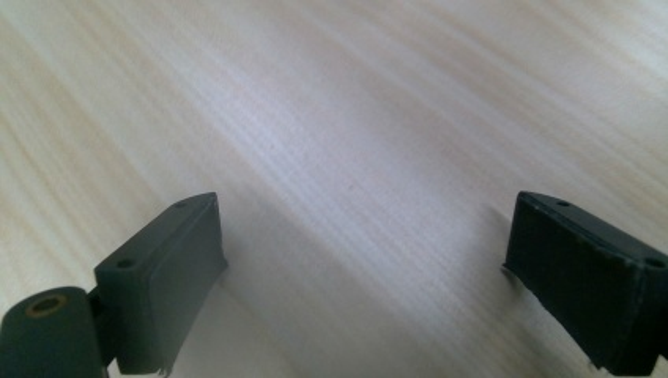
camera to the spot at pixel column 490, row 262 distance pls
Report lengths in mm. 101 mm.
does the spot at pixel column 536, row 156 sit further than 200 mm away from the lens No.
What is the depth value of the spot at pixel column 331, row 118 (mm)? 115 mm.
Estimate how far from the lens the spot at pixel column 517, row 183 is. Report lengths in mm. 108 mm.
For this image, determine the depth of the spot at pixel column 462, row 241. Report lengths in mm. 103 mm.
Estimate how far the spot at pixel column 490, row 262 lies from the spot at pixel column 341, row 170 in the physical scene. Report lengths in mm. 53 mm.
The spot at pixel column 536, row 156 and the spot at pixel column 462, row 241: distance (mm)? 39 mm.
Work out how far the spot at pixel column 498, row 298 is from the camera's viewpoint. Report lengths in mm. 98 mm.
